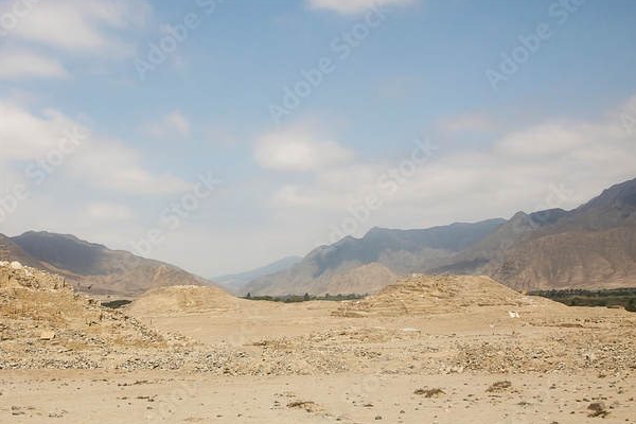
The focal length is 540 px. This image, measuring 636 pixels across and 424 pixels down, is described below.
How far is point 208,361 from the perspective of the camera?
19.1m

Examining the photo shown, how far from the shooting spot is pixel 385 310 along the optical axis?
4956cm

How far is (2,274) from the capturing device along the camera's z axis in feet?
86.8

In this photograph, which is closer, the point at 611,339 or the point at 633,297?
the point at 611,339

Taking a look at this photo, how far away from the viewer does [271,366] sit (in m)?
18.3

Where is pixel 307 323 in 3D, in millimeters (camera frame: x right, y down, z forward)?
(-917, 8927, 42853)

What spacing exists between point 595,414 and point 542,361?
755 cm

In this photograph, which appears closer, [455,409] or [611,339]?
[455,409]

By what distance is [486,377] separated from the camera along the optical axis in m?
16.1

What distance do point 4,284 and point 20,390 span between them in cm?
1478

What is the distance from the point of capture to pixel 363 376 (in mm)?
16842

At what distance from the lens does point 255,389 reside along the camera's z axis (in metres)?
14.4

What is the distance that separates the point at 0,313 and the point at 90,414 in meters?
15.9

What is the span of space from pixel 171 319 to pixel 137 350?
31.1 meters

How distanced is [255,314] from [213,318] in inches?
267

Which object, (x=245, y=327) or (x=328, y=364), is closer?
(x=328, y=364)

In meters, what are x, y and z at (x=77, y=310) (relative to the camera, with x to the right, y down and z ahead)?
(-11.84, 4.88, 25.50)

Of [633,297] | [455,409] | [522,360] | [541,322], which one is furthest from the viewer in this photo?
[633,297]

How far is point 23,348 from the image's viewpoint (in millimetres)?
19089

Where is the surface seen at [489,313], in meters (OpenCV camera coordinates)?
(12.75, 7.79, 42.72)

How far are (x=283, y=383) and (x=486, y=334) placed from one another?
19.0 metres

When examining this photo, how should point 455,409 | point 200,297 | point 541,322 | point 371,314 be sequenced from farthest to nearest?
1. point 200,297
2. point 371,314
3. point 541,322
4. point 455,409

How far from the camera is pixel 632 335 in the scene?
78.6 feet
